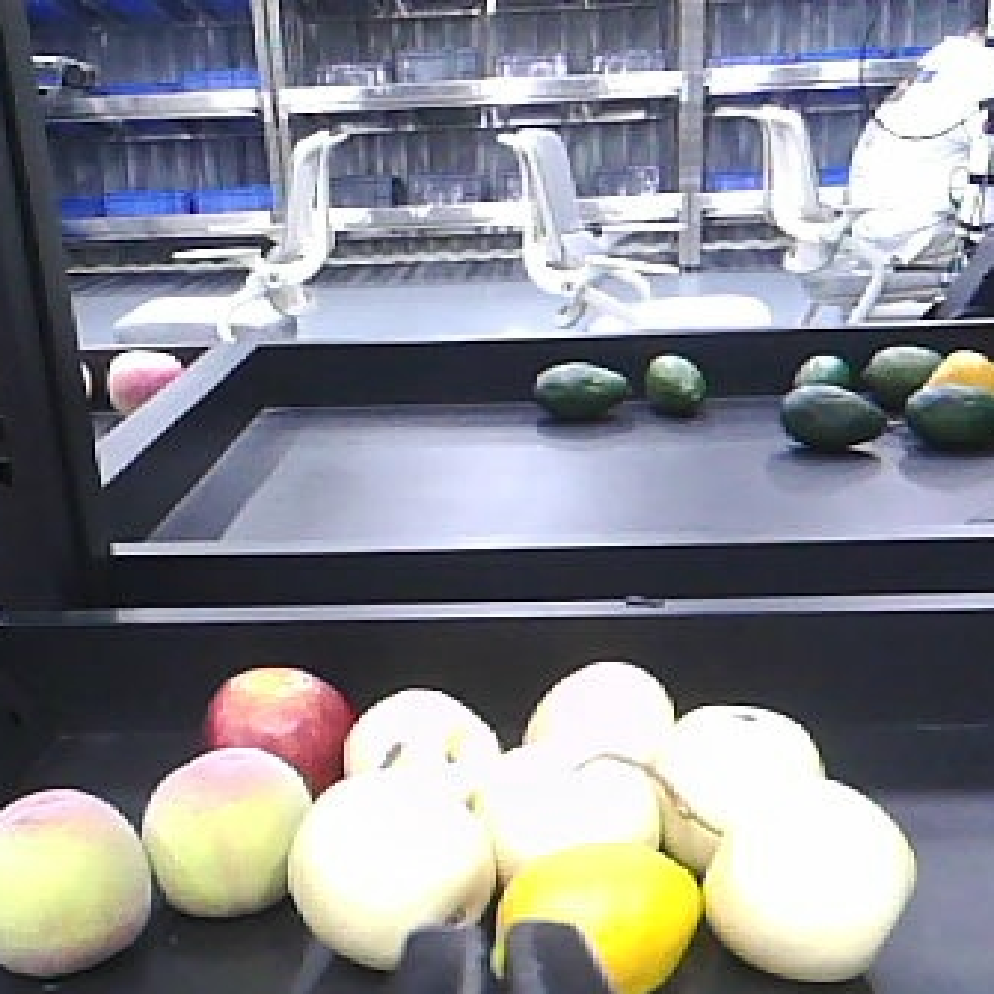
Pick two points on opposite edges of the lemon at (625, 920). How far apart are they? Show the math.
Physical size ≈ 7.8 cm
Endpoints: (504, 895), (695, 935)
Apparent size = √((695 − 504)² + (935 − 895)²) = 195 px
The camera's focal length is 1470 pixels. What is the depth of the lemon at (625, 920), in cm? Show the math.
Depth = focal length × physical size / apparent size = 1470 × 7.8 / 195 = 58.8 cm
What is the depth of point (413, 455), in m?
1.379
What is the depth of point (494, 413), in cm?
153.4
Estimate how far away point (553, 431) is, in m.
1.444
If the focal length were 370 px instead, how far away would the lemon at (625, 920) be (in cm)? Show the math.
Depth = focal length × physical size / apparent size = 370 × 7.8 / 195 = 14.8 cm
